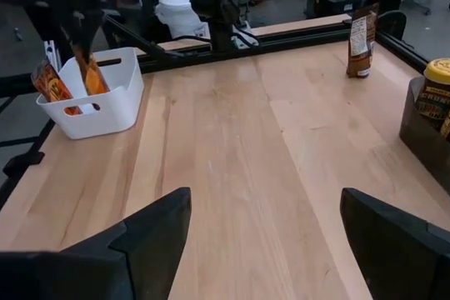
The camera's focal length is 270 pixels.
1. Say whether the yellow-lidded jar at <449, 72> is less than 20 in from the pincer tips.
Yes.
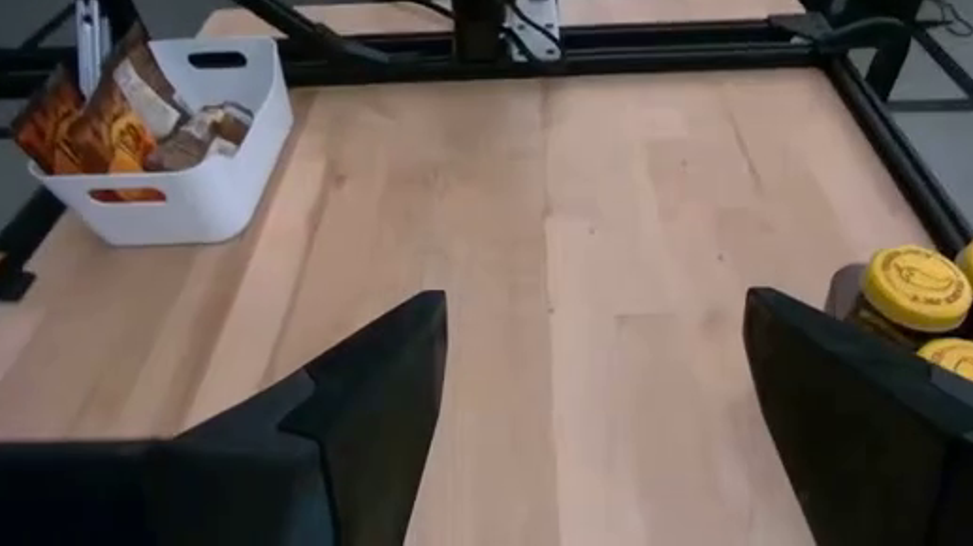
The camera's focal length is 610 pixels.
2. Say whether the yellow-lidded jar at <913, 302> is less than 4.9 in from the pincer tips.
No.
